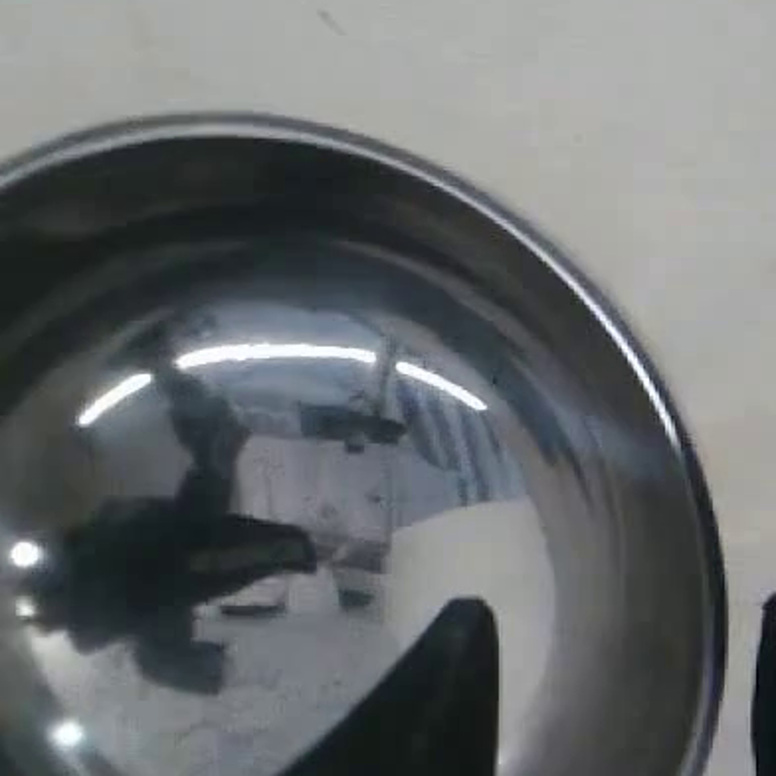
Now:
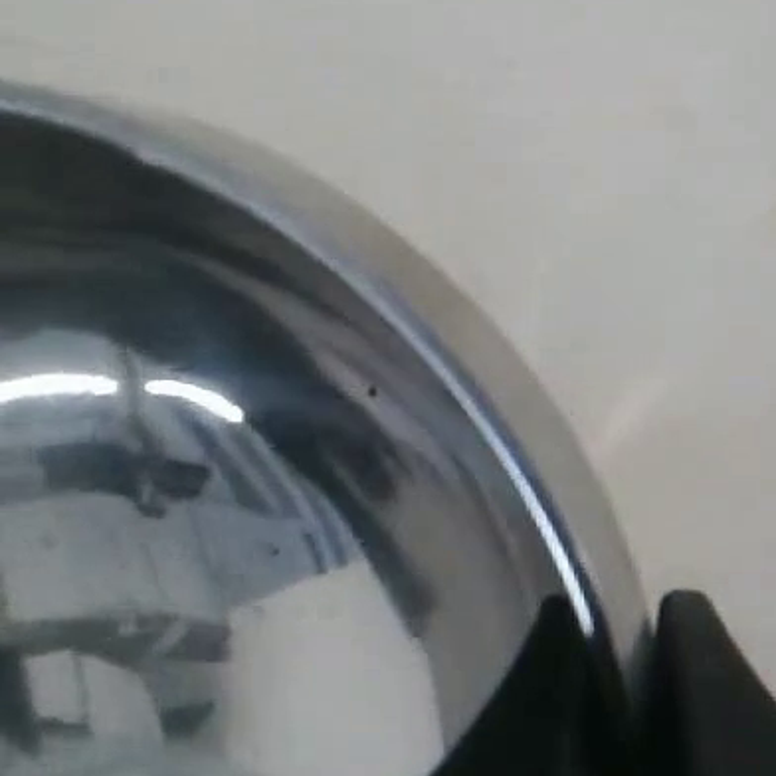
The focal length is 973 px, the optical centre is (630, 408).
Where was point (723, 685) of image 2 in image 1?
on the gripper
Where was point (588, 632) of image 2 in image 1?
on the gripper
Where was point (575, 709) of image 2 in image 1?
on the gripper
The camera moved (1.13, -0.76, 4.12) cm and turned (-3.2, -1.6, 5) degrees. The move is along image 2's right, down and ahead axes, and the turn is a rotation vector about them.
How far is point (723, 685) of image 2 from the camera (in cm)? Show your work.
In image 1: it moves with the camera, so can't triangulate
Depth by eye ~ 9.3 cm
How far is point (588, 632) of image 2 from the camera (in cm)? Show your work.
In image 1: it moves with the camera, so can't triangulate
Depth by eye ~ 10.4 cm
